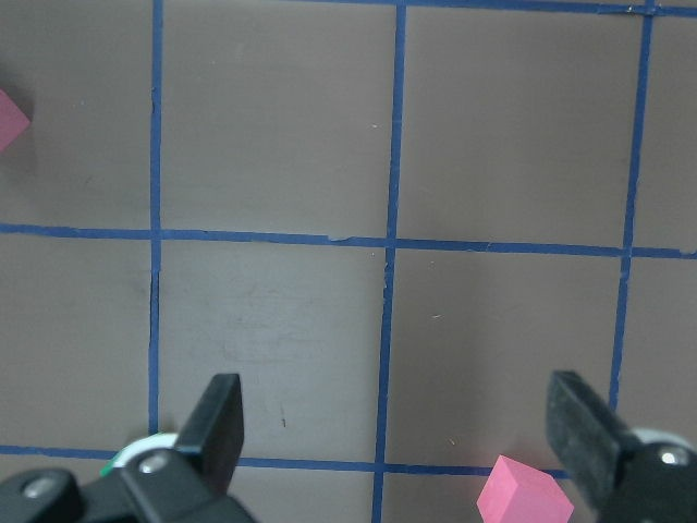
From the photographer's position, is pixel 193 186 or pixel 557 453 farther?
pixel 193 186

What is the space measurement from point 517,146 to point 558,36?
11.2 cm

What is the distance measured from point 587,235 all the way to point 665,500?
472 millimetres

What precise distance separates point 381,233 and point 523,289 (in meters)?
0.155

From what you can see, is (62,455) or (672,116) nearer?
(672,116)

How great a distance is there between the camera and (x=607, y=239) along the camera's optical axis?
1.681 feet

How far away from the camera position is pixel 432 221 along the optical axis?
512mm

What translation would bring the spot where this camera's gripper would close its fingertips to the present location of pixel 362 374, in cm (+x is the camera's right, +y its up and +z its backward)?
(-0.7, -7.9, -36.6)

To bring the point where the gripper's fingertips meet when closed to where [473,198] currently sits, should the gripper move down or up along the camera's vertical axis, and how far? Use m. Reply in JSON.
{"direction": "up", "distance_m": 0.100}

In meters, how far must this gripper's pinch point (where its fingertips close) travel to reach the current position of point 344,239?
0.360

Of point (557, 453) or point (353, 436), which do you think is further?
point (353, 436)

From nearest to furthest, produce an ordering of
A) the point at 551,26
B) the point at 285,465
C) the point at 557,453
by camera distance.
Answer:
1. the point at 557,453
2. the point at 551,26
3. the point at 285,465

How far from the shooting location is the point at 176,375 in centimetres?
52.6

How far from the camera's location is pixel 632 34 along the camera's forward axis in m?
0.496

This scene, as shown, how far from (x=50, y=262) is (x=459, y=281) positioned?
41.6 cm

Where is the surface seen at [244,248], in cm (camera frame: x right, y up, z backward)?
(-11.4, 1.1, -51.5)

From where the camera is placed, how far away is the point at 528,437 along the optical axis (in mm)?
530

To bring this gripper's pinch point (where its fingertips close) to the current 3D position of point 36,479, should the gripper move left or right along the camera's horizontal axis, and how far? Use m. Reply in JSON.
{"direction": "left", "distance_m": 0.070}

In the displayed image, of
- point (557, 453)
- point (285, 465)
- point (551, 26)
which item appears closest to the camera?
point (557, 453)

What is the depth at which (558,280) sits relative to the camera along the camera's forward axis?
51.6cm

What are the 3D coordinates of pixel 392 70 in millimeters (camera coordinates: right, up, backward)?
(34, 186, -500)

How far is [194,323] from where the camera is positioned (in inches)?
20.54

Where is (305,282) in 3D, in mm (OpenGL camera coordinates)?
(-53, -23, -518)

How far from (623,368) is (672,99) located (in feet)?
0.899

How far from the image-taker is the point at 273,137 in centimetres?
50.6

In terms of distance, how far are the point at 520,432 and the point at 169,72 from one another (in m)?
0.508

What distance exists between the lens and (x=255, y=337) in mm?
523
